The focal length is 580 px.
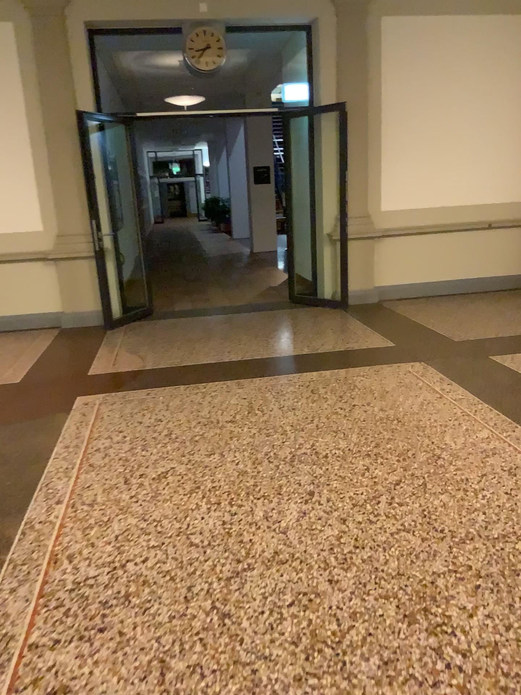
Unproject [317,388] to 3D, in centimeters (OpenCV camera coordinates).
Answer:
(42, 35, 419)

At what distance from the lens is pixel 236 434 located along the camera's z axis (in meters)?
3.50

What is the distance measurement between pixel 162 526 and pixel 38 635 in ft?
2.29

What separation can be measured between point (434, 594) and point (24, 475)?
216 cm

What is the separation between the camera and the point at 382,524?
2.49 meters

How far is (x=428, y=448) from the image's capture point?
10.4 ft

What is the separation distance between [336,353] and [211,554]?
2820 mm

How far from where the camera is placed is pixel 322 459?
10.2ft

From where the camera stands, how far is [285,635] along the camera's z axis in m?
1.91

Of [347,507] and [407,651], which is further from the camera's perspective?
[347,507]

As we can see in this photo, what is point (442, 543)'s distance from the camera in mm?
2346

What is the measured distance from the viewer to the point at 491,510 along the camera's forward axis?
2549 mm

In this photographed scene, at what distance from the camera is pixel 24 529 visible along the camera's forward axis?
2.60 metres

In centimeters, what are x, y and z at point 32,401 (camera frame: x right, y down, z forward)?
(-164, 45, 418)

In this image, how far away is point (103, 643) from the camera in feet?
6.31

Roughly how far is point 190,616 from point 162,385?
2.51m

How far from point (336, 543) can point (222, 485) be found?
72cm

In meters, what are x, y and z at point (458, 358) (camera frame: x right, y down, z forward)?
(1.59, 0.15, 4.60)

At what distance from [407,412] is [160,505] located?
1.71 m
